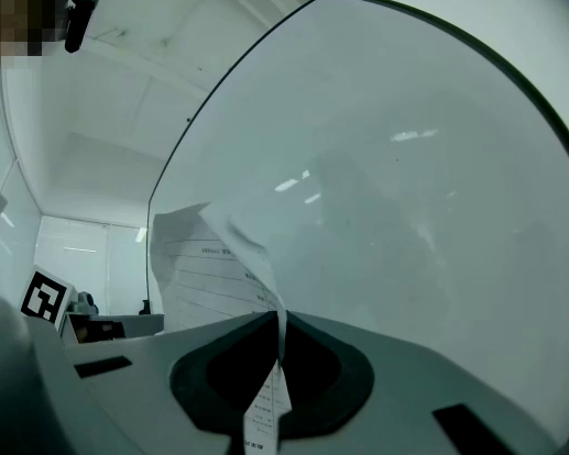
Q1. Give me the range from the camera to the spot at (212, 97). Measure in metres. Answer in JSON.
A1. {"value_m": 0.344}

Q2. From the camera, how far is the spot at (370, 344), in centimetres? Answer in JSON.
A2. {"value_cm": 6.4}

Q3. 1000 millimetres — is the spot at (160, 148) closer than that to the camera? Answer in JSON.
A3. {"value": false}

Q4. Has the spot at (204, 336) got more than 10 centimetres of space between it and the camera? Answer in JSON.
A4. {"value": false}

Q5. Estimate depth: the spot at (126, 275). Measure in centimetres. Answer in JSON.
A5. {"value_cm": 195.4}

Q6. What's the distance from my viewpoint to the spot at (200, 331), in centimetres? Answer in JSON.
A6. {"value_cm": 7.4}

